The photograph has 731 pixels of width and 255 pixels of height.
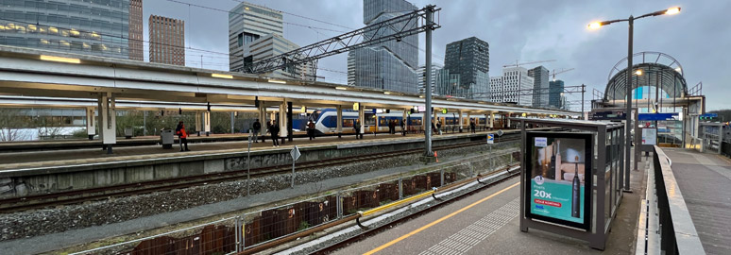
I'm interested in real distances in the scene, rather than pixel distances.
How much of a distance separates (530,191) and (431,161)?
1236cm

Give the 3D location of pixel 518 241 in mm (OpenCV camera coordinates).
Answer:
(3410, 2529, 6566)

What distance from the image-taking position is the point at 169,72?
16031mm

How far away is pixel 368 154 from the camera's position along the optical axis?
21938 millimetres

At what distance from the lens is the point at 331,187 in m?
13.8

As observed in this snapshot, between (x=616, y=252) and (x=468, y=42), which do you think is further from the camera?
(x=468, y=42)

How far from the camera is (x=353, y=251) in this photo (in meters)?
6.12

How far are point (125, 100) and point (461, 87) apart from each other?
5020cm

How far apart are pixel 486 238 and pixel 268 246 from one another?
482cm

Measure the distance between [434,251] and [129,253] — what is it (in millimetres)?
5903

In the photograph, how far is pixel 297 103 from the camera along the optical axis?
26.5m

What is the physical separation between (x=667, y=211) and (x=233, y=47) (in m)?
63.4

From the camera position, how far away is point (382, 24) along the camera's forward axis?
58.3 ft

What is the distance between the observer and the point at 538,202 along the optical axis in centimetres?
680

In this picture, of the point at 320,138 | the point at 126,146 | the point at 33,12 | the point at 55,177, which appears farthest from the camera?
the point at 33,12

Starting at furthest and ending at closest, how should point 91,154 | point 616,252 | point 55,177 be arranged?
point 91,154
point 55,177
point 616,252

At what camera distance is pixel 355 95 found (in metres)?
26.9

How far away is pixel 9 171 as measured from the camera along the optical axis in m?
10.3

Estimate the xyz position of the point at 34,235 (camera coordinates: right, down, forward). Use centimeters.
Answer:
(-970, 317, 866)

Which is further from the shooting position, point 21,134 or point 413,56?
point 413,56

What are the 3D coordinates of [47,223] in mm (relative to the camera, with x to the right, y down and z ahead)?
(-9856, 2973, 9164)

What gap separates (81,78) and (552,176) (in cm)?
1885

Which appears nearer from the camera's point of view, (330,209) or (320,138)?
(330,209)
